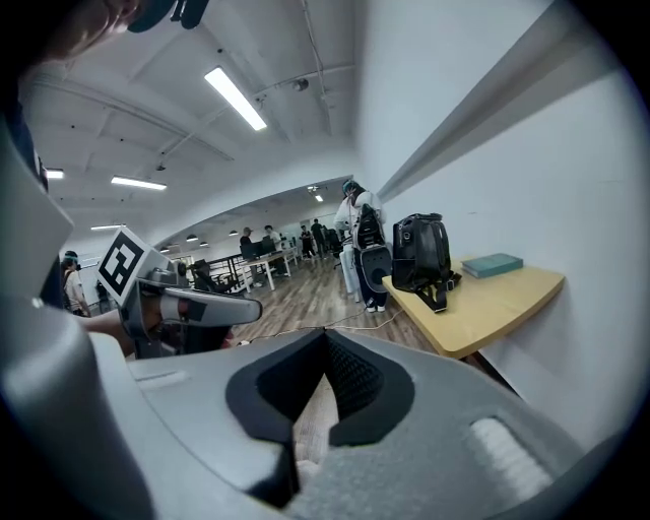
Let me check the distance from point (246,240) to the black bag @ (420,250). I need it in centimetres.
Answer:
Around 348.9 centimetres, point to point.
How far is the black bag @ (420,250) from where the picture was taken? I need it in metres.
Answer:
Roughly 0.504 metres.
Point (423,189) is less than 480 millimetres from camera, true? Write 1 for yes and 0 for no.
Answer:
0
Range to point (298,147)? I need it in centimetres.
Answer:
About 257.3 centimetres.
